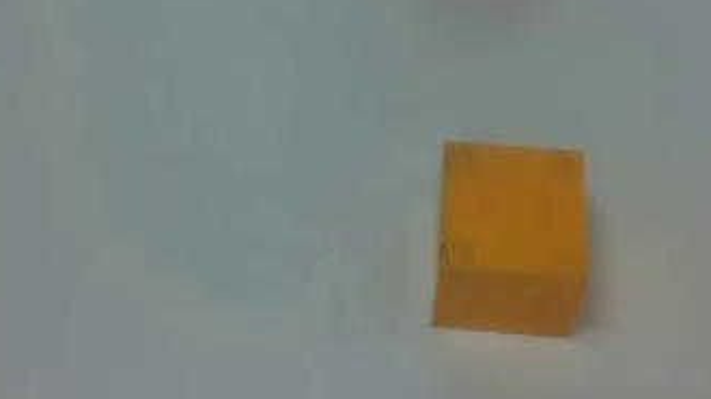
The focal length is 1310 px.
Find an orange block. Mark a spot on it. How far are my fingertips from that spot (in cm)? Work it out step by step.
Where the fingertips would meet: pixel (314, 387), depth ≈ 12.0 cm
Orange block: pixel (513, 208), depth ≈ 36.2 cm
Forward = object depth − fingertip depth = 36.2 − 12.0 = 24.2 cm
Right of the fingertips ≈ 6.0 cm
Down from the fingertips ≈ 1.1 cm
Distance = √(forward² + right² + down²) = √(24.2² + 6.0² + 1.1²) = 25.0 cm
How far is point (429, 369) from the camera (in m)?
0.370
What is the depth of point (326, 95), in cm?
43.0
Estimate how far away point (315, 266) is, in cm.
39.0
